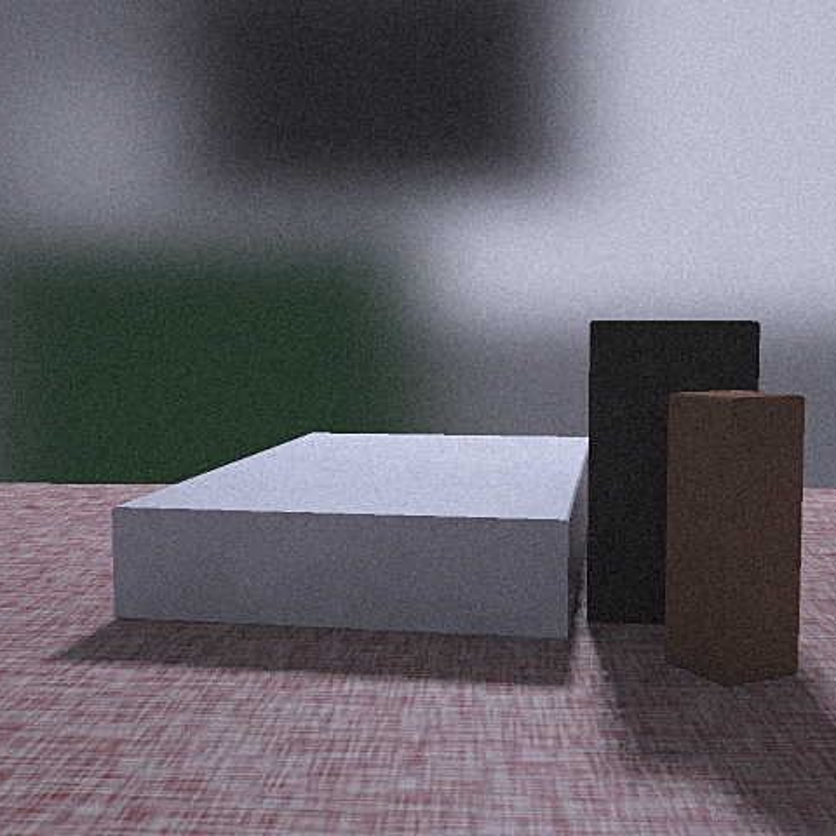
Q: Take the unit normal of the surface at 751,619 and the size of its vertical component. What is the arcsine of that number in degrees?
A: 0 degrees
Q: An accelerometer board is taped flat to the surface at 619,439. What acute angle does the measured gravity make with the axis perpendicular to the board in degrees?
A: 90 degrees
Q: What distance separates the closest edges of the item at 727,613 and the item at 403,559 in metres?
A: 0.031 m
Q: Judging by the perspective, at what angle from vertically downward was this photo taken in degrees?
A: 85 degrees
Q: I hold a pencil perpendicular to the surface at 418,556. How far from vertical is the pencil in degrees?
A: 90 degrees
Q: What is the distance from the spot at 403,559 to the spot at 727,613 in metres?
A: 0.095 m
